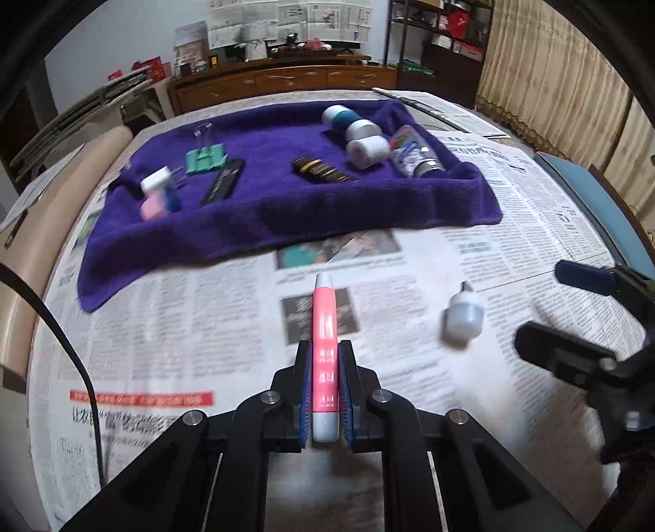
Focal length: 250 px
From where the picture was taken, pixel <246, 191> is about 20.2 cm away.
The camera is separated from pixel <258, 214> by 15.0 cm.
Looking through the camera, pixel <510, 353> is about 12.9 cm away.
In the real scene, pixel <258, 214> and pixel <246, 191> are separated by 6.9 cm, point to point.
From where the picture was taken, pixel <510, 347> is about 13.2 cm away.
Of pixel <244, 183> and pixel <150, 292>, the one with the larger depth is pixel <244, 183>.
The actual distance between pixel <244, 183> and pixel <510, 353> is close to 25.3 cm.
